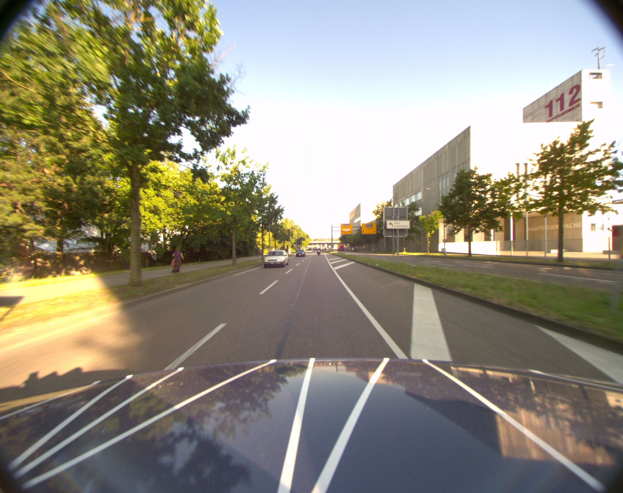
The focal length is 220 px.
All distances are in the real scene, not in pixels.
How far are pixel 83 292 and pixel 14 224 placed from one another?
687 centimetres

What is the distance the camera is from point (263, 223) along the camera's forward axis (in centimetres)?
2651

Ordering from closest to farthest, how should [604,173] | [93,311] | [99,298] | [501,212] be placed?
[93,311] < [99,298] < [604,173] < [501,212]

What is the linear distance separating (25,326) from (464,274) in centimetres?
1418

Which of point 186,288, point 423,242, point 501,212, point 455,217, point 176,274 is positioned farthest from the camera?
point 423,242

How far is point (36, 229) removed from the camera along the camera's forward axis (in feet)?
41.7

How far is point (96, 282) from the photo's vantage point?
33.5 feet

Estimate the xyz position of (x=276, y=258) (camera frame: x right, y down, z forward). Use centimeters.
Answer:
(-296, 80, 1765)

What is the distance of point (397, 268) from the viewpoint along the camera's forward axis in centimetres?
1373

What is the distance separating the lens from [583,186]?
14.9m

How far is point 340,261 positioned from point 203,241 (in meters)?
15.4

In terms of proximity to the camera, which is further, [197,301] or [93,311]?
[197,301]

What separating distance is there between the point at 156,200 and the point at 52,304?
16.2 m

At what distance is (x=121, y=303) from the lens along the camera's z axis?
6.26m

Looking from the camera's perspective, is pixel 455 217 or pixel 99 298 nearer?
pixel 99 298

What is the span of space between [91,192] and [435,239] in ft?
174

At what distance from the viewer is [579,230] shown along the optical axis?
120ft

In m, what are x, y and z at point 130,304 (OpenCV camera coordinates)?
(-5.20, 1.58, 6.24)

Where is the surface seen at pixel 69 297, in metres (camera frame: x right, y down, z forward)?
(-8.24, 1.64, 7.42)

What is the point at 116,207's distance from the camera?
60.7 feet

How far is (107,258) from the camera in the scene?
779 inches

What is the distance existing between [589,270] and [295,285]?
19517 millimetres

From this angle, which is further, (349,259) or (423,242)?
(423,242)
